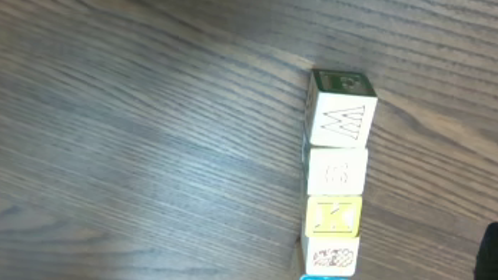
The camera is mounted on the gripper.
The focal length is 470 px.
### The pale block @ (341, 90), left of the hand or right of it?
right

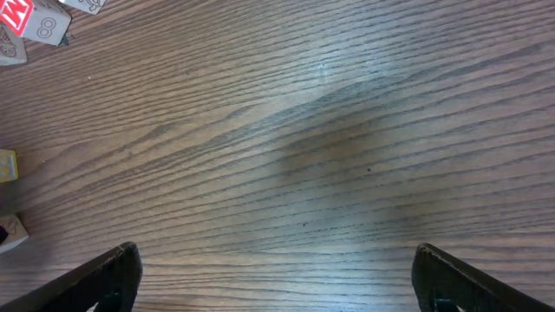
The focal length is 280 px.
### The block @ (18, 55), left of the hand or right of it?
left

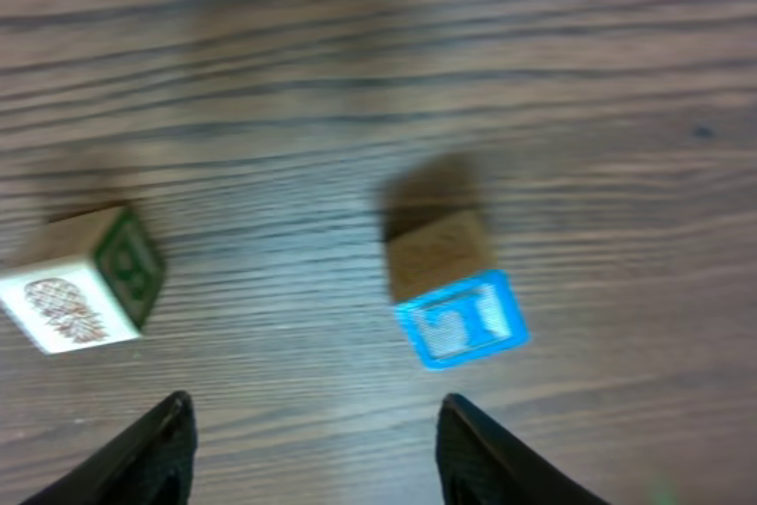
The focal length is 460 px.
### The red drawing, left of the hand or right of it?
left

